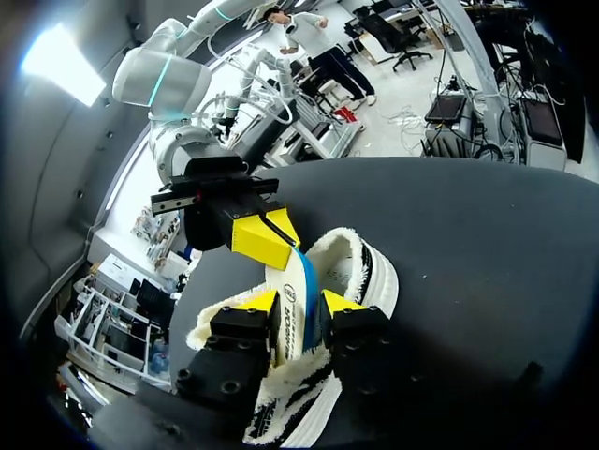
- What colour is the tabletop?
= The tabletop is dark grey.
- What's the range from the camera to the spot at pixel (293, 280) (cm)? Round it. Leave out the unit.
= 12
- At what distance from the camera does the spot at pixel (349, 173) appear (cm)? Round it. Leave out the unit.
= 26
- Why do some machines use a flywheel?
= A flywheel stores rotational energy and helps keep the machine's speed steady.
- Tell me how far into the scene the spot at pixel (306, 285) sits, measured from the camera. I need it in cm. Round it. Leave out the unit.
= 11
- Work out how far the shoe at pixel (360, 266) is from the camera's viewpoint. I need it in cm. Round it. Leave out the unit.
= 11
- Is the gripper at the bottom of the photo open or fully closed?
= Partly open
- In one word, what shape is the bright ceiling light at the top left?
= Rectangular
